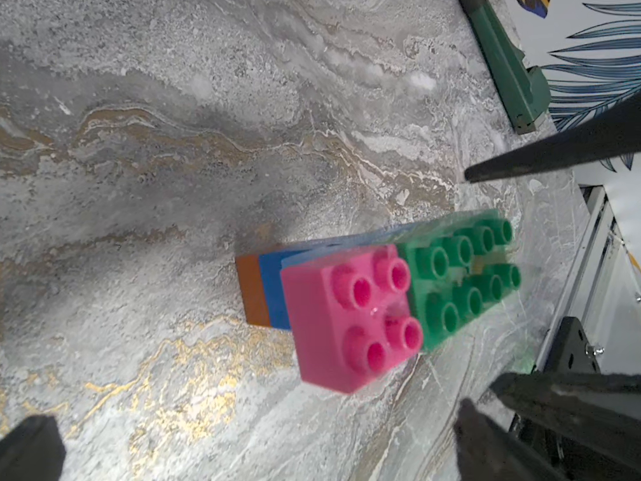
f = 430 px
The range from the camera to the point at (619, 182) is 56.5 cm.
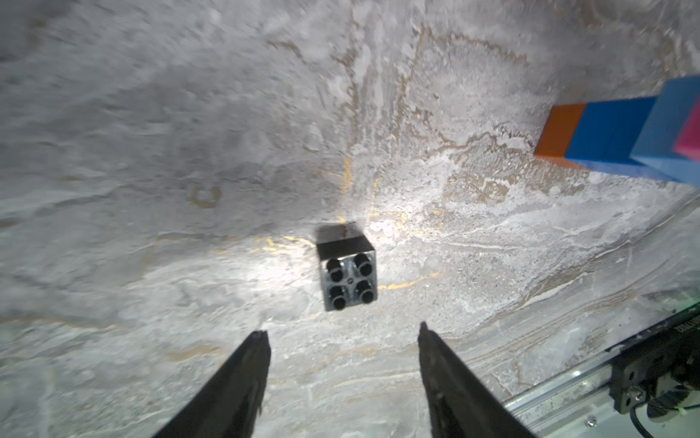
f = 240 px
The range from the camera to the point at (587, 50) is 15.4 cm.
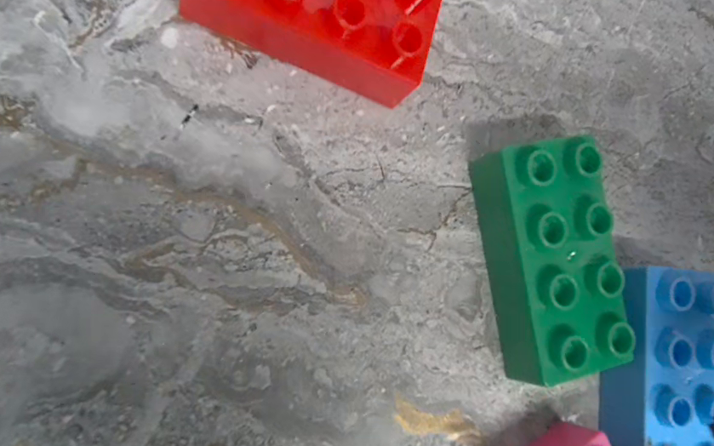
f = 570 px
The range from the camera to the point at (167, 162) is 14.9 cm.
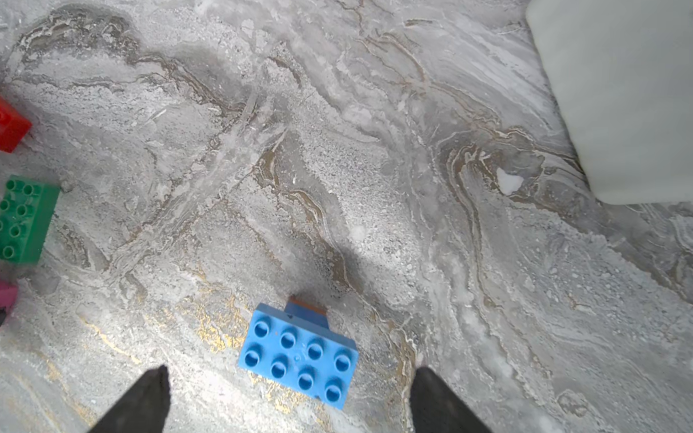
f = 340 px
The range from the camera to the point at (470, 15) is 30.9 cm.
